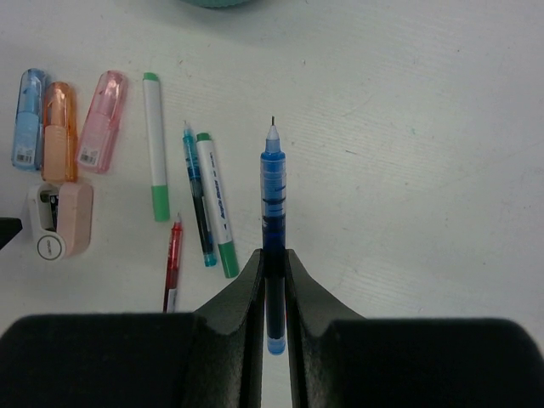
[request] Could you tell me the width of the blue marker at (27, 152) (cm)? Just the number.
[reply] 2.2
[request] I need the length of the blue marker at (27, 152). Use cm. Just the number.
[reply] 8.4
